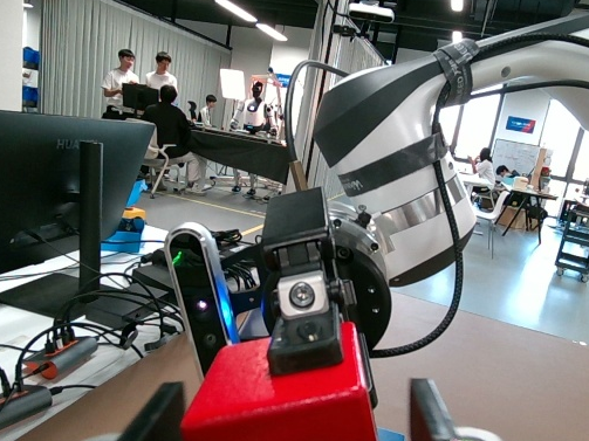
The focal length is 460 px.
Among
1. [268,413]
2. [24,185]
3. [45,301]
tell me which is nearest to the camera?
[268,413]

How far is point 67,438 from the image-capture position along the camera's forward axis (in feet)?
1.947

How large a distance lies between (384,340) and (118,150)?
0.743 meters

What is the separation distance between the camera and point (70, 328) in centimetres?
77.6

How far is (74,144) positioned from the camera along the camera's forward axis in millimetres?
922

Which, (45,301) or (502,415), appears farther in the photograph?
(45,301)

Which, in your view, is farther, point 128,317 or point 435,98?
point 128,317

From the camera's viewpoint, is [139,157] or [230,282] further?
[139,157]

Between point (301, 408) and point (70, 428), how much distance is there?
58.7cm

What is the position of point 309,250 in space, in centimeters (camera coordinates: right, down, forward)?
(0.8, 1.6, 23.6)

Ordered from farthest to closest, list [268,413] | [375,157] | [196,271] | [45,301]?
1. [45,301]
2. [375,157]
3. [196,271]
4. [268,413]

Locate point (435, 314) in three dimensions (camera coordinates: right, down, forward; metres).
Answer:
(0.389, 0.259, 1.227)

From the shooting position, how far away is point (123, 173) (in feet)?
3.657

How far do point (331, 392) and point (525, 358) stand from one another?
41.89 inches

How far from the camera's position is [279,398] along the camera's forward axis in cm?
15.3

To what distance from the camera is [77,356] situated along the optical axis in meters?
0.750

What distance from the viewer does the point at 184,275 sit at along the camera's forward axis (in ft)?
1.012

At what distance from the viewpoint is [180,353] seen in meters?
0.835

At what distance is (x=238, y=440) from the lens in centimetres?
14.9

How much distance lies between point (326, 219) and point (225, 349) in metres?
0.092

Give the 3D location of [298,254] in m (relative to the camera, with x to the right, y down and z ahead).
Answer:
(0.002, 0.018, 0.235)

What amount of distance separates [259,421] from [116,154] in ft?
3.319

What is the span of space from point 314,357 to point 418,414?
0.153ft
